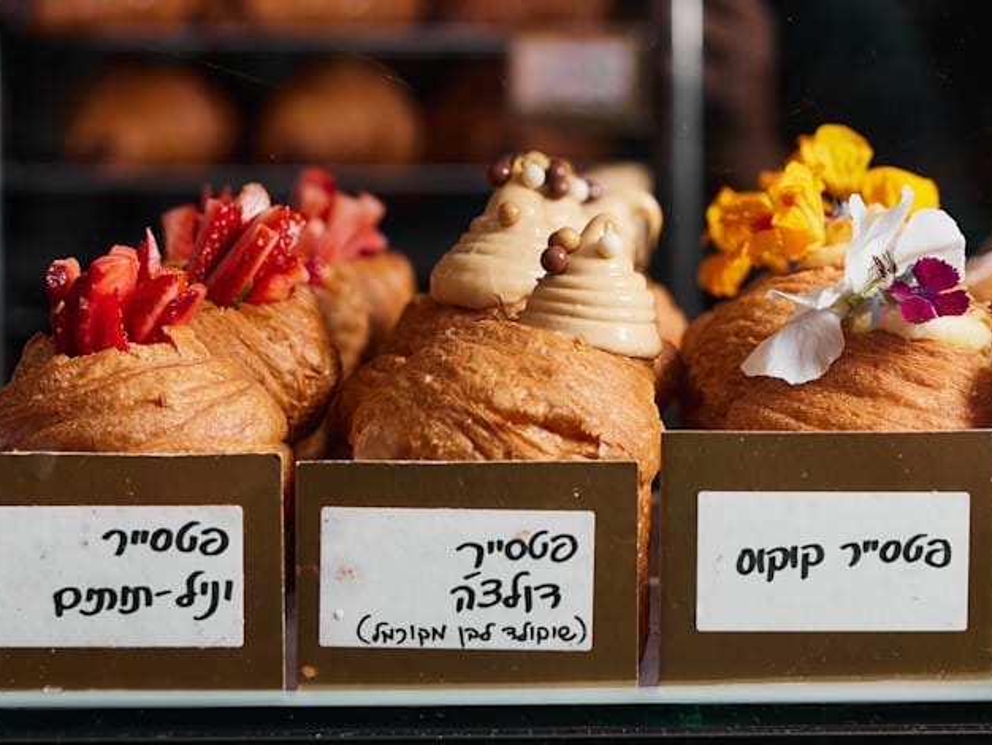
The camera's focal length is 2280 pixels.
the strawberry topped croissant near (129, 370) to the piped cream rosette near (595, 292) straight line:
13 cm
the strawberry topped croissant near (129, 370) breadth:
7 cm
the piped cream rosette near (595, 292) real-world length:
4 cm
